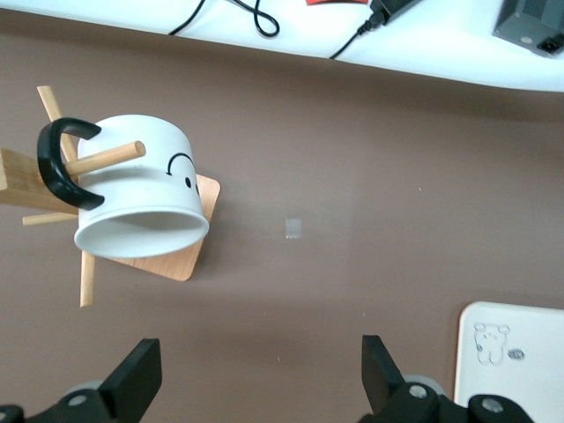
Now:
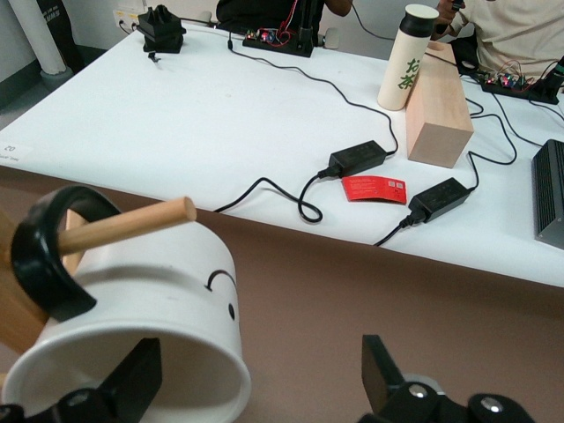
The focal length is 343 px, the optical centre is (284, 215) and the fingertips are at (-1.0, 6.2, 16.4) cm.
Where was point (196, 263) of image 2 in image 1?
[157, 157]
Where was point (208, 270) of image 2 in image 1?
[166, 158]
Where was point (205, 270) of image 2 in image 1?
[164, 159]
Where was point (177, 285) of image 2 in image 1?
[148, 178]
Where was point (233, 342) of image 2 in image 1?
[193, 203]
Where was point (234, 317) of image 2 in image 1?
[191, 186]
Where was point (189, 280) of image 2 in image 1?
[155, 172]
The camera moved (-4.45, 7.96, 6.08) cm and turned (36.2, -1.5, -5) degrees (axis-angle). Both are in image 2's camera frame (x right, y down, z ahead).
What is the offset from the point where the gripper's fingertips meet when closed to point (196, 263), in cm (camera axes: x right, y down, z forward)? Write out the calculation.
In image 1: (157, 157)
Lens distortion: small
With the camera's turn undone = (157, 157) rotated by (-36.2, 1.5, 5) degrees = (152, 374)
Disparity in y = 374 − 263 = 111 px
Pixels from centre = 374 − 215 = 159 px
Depth = (focal length × move down − pixels from centre × move ahead) ÷ disparity = (343 × 7.96 − 159 × 6.08) ÷ 111 = (2730.28 − 966.72) ÷ 111 = 1763.56 ÷ 111 = 15.9 cm
Right of the camera = (x − centre x) × depth ÷ focal length = (196 − 284) × 15.9 ÷ 343 = -4.1 cm
Down from the camera = (y − centre y) × depth ÷ focal length = (263 − 215) × 15.9 ÷ 343 = 2.2 cm
From the fingertips = (right, down, depth) − fingertips = (-4.1, 2.2, 15.9) − (-1.0, 6.2, 16.4) = (-3.1, -4.0, -0.5) cm
Would closing now pinch that exact spot? no
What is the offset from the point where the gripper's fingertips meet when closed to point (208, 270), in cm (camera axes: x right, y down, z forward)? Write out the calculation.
In image 1: (166, 158)
Lens distortion: small
With the camera's turn undone = (166, 158) rotated by (-36.2, 1.5, 5) degrees = (161, 376)
Disparity in y = 376 − 270 = 106 px
Pixels from centre = 376 − 215 = 161 px
Depth = (focal length × move down − pixels from centre × move ahead) ÷ disparity = (343 × 7.96 − 161 × 6.08) ÷ 106 = (2730.28 − 978.88) ÷ 106 = 1751.4 ÷ 106 = 16.5 cm
Right of the camera = (x − centre x) × depth ÷ focal length = (208 − 284) × 16.5 ÷ 343 = -3.7 cm
Down from the camera = (y − centre y) × depth ÷ focal length = (270 − 215) × 16.5 ÷ 343 = 2.6 cm
From the fingertips = (right, down, depth) − fingertips = (-3.7, 2.6, 16.5) − (-1.0, 6.2, 16.4) = (-2.7, -3.6, 0.1) cm
Would closing now pinch that exact spot? no
